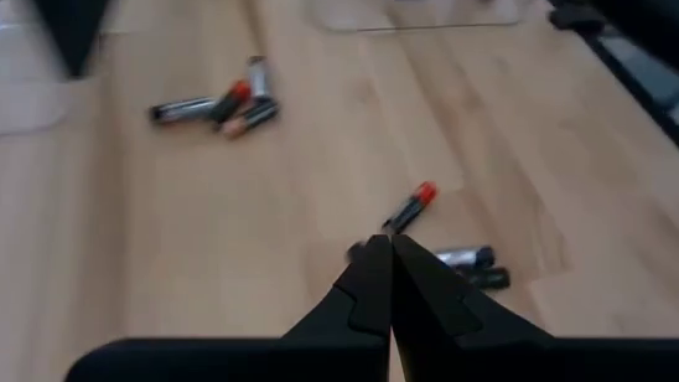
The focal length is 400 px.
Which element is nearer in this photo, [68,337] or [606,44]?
[68,337]

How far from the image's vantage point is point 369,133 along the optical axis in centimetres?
32.7

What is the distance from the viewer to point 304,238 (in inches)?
10.82

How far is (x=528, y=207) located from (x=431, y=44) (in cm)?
19.1

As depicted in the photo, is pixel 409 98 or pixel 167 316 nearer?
pixel 167 316

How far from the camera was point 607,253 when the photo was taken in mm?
279

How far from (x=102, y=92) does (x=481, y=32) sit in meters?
0.361

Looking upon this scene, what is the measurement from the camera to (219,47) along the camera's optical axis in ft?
1.221

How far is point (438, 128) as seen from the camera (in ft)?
1.095

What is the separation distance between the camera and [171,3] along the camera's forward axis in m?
0.404

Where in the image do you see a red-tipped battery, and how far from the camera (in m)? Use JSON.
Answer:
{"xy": [409, 208], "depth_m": 0.278}

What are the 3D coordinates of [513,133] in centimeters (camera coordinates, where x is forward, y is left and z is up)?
(33.5, -14.7, 4.9)

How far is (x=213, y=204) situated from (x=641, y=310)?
29.7cm

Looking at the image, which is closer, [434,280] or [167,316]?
[434,280]

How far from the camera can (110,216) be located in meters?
0.277

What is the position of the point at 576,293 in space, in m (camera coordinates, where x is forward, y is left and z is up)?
(0.263, -0.158, -0.068)

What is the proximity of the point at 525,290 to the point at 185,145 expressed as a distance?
0.267 meters

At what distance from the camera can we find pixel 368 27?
39.8 centimetres
